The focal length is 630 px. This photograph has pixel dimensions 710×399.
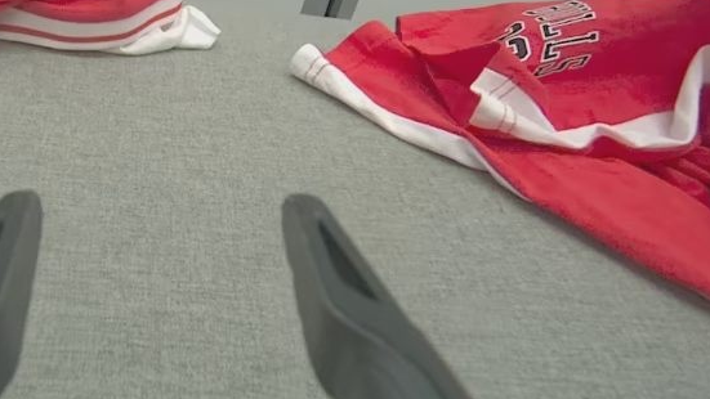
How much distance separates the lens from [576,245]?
0.959 feet

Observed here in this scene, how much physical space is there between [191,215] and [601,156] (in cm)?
20.3

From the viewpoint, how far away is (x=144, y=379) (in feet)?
0.590

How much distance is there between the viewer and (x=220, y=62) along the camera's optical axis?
13.31 inches

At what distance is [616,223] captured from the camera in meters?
0.289

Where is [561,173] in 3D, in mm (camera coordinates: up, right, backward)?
(12, 87, -308)

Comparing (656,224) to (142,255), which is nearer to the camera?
(142,255)

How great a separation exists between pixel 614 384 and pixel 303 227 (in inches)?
7.13

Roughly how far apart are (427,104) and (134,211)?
0.174 metres

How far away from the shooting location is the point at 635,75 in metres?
0.356

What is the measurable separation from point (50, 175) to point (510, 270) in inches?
7.21

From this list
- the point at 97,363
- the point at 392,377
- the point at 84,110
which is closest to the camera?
the point at 392,377

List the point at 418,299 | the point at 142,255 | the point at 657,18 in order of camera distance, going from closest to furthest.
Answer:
the point at 142,255, the point at 418,299, the point at 657,18

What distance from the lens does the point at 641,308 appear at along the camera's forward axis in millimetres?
275

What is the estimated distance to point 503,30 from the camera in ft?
1.196

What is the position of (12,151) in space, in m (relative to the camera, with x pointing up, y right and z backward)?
(0.019, -0.138, -0.230)

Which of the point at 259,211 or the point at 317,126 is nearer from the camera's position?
the point at 259,211

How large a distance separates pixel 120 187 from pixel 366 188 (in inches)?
4.16

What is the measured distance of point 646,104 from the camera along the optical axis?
35.3 centimetres

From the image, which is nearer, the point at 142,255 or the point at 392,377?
the point at 392,377

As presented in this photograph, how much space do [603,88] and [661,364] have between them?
0.155 metres

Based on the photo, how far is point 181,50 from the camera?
1.101 ft

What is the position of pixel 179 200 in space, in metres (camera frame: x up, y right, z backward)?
(-0.001, -0.068, -0.238)
